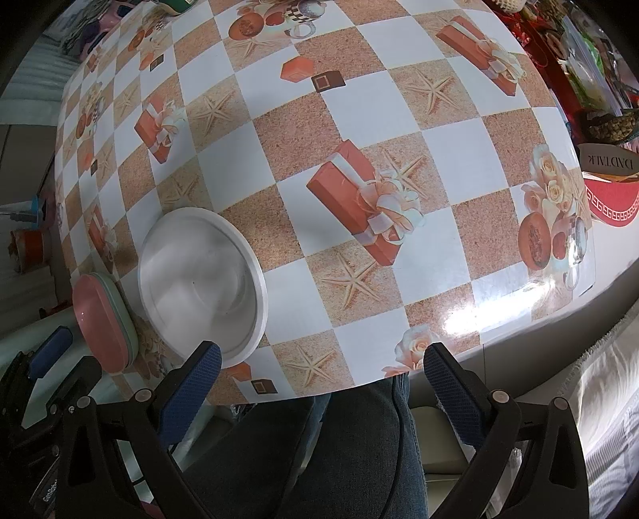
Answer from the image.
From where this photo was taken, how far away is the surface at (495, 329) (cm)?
The surface at (495, 329) is at a depth of 18.2cm.
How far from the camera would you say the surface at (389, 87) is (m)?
Looking through the camera, the surface at (389, 87) is about 0.154m away.
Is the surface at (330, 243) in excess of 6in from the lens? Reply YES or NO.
YES.
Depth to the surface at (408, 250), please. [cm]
The estimated depth of the surface at (408, 250) from the camera is 18.3cm.
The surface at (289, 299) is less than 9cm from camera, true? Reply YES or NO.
NO.
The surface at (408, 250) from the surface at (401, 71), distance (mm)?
Measured point to point, the surface at (408, 250) and the surface at (401, 71) are 156mm apart.
